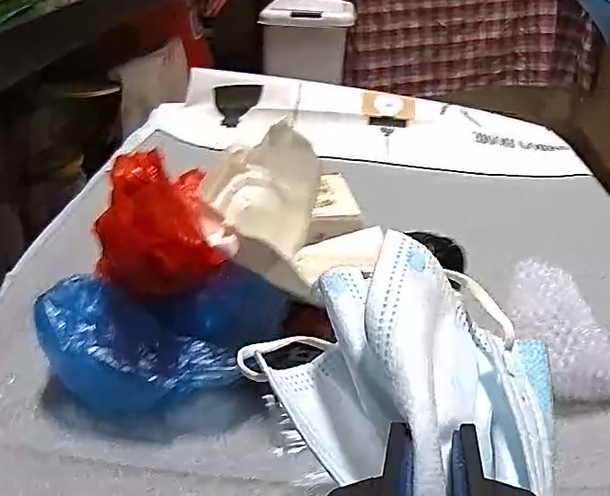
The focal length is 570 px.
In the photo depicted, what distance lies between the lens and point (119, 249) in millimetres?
264

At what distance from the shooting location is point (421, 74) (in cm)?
136.0

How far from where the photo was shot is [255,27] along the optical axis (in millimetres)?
1322

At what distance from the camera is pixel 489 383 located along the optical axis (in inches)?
5.08

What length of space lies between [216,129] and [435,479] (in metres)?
0.515

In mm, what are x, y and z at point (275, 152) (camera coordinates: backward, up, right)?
(-311, 53, -17)

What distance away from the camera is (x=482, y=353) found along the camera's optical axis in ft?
0.450

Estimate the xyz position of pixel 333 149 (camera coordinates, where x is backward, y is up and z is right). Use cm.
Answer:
(-54.5, 9.5, 2.6)

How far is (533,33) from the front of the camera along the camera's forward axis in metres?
1.241

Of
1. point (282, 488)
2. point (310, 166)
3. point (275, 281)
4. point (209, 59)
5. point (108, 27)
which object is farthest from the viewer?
point (209, 59)

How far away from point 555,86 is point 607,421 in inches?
50.34

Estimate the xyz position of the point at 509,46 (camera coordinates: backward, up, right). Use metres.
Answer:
(-1.286, 0.514, 0.485)

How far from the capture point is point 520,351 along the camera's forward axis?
5.62 inches

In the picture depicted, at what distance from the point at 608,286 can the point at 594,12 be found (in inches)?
38.25

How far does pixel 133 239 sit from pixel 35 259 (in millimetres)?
140

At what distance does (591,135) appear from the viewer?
124.5 cm

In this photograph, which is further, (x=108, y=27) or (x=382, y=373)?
(x=108, y=27)

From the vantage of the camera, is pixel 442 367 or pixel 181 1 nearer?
pixel 442 367

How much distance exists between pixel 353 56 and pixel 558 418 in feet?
4.051

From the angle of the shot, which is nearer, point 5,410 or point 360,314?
point 360,314

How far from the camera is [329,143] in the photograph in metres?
0.556

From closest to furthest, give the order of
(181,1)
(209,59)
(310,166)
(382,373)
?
(382,373) < (310,166) < (181,1) < (209,59)

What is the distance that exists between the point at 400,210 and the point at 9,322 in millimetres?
300
